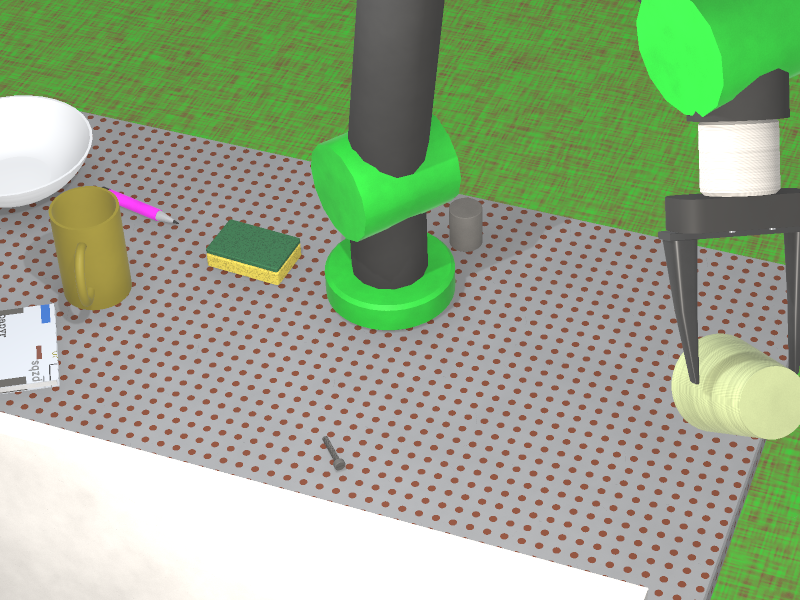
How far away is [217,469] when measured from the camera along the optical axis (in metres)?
1.909

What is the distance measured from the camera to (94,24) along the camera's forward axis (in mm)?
3675

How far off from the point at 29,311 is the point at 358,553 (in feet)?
2.537

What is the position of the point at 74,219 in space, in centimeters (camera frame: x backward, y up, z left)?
(-208.9, 8.5, 34.4)

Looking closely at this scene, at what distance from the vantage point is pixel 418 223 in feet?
6.588

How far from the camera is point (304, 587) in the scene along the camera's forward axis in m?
1.463

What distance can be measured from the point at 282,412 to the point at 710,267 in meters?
0.493

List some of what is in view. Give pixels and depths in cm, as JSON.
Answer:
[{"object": "cylinder", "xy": [465, 224], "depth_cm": 211.4}, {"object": "marker", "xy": [142, 208], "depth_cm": 219.6}]

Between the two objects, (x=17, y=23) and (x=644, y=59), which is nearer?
(x=644, y=59)

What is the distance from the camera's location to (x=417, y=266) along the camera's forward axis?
6.702 ft

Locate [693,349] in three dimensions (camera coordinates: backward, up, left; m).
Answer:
(-1.542, -0.039, -0.229)

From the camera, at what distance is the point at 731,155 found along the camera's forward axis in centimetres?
151.3

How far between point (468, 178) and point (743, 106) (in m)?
1.803

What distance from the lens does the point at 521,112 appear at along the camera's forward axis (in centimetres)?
342.8

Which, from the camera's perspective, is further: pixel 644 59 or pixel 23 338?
pixel 23 338

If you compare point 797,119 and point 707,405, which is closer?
point 707,405

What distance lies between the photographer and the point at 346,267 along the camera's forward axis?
2.074m

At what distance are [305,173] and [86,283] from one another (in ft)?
1.039
